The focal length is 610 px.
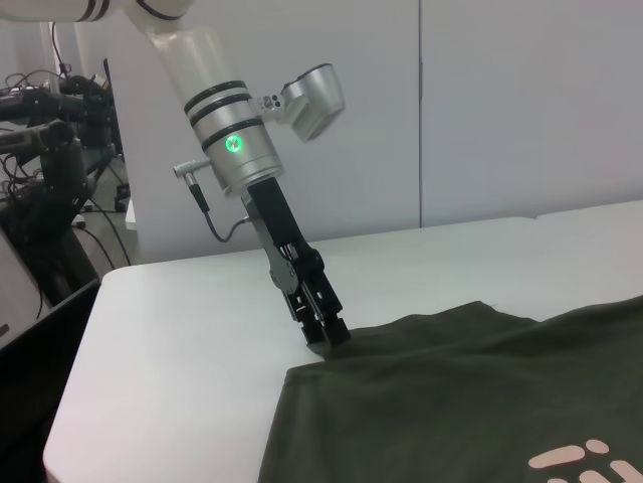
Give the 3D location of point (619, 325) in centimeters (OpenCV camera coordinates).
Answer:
(26.3, 7.3, 55.4)

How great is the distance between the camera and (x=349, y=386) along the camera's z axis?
484mm

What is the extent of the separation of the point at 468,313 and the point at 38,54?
2979mm

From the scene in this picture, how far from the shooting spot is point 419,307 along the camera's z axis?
0.624 meters

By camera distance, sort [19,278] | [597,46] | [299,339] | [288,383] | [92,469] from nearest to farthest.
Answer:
1. [92,469]
2. [288,383]
3. [299,339]
4. [597,46]
5. [19,278]

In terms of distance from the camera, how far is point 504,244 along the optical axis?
784mm

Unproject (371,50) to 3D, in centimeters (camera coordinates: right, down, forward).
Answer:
(5.8, -25.5, 80.7)

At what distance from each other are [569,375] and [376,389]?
151mm

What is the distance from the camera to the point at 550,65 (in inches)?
33.71

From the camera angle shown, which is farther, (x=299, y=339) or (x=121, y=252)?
(x=121, y=252)

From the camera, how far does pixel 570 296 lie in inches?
24.61

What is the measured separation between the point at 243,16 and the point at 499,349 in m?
0.512

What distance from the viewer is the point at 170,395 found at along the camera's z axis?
50.1cm

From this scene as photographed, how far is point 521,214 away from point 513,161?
0.084m

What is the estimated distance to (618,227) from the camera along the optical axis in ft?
2.676

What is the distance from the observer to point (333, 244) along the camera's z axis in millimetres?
831

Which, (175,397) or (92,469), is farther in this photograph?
(175,397)

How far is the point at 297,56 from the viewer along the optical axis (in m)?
0.793

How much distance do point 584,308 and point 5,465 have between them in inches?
23.94

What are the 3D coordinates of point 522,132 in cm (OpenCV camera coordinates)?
(28.1, -16.0, 88.0)

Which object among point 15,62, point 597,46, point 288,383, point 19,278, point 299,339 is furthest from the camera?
point 15,62

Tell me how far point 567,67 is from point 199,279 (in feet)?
1.911

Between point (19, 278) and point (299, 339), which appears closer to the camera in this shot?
point (299, 339)
